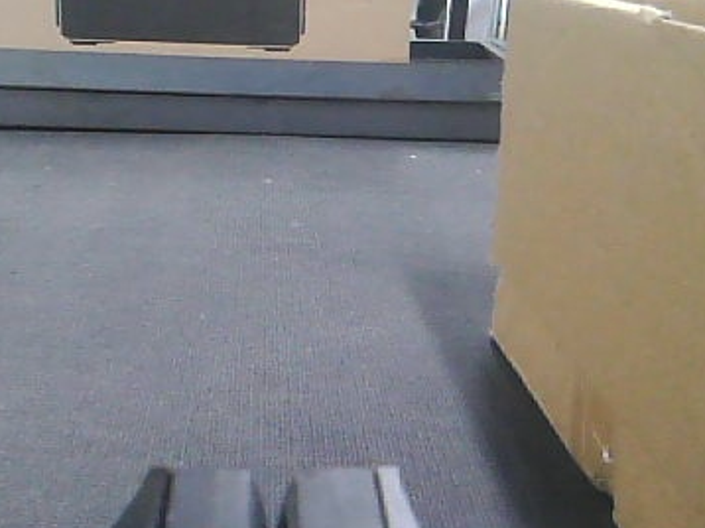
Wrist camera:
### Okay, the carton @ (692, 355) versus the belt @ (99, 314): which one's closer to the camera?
carton

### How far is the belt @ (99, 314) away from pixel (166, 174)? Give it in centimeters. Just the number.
29.4

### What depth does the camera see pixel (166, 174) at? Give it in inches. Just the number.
32.3

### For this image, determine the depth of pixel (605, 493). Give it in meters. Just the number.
0.399

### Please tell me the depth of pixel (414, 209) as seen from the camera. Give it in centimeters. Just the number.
77.3

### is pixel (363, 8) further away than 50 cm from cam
Yes.

